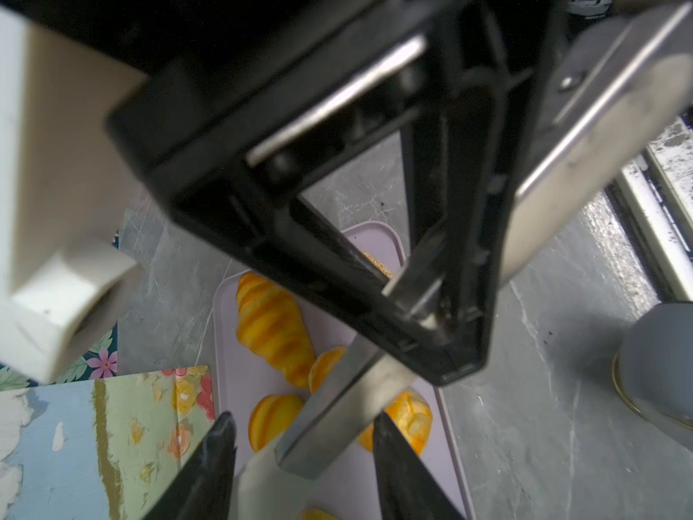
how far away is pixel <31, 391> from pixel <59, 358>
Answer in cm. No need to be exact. My estimate is 26 cm.
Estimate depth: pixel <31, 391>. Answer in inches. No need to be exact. Approximately 8 in.
